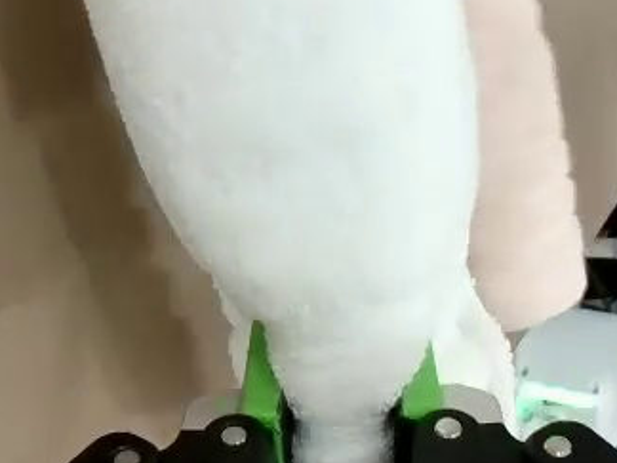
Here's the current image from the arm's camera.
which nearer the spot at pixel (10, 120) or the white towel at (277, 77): The white towel at (277, 77)
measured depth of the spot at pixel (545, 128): 0.266 m
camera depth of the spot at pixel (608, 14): 0.533 m
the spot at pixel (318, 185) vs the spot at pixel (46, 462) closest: The spot at pixel (318, 185)
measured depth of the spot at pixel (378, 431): 0.139 m
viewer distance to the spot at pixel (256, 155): 0.116 m
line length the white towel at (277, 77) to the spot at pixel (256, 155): 0.015 m
